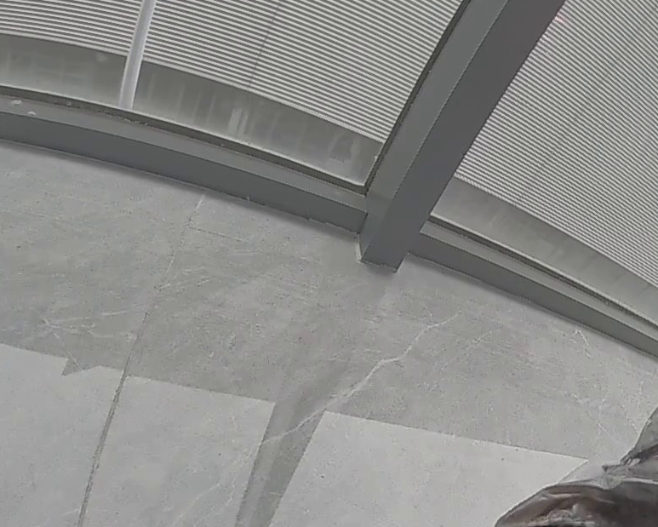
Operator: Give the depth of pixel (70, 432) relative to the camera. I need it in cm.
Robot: ~33.4 centimetres
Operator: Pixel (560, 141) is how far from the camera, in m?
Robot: ~0.726 metres
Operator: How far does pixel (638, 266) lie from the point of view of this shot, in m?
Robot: ~0.870 metres
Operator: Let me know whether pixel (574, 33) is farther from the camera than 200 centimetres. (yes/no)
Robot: no
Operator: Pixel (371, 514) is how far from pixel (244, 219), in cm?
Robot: ~47.4 centimetres
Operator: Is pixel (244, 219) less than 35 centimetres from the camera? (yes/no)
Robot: no
